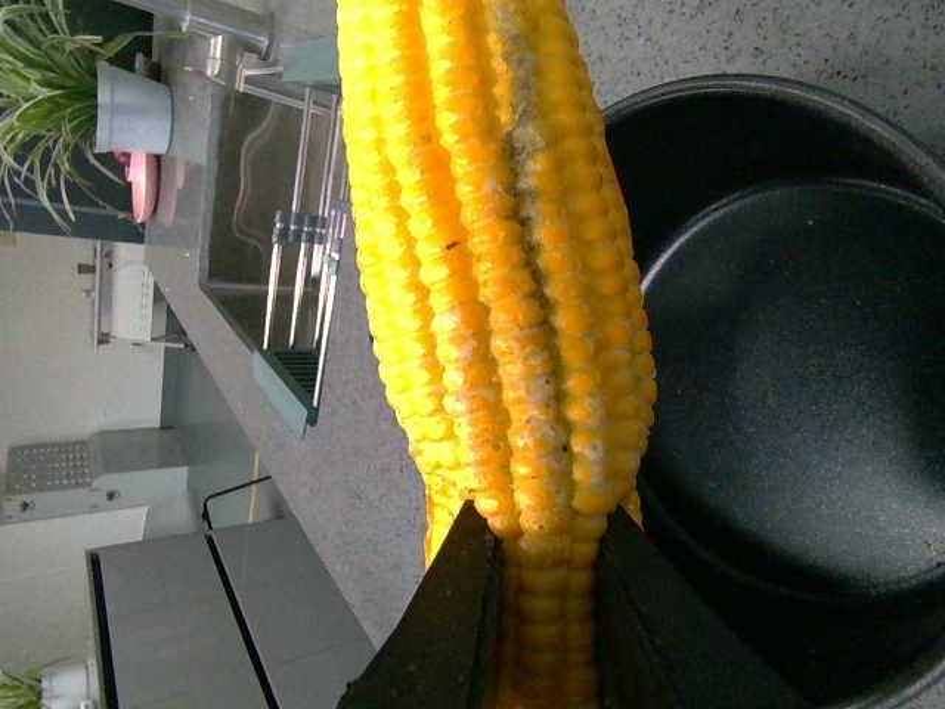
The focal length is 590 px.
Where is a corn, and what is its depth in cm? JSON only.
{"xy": [499, 273], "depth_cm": 8.2}
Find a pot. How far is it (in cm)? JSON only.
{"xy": [786, 210], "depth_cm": 20.4}
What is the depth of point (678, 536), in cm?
24.2
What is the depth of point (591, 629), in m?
0.080
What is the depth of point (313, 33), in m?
0.568
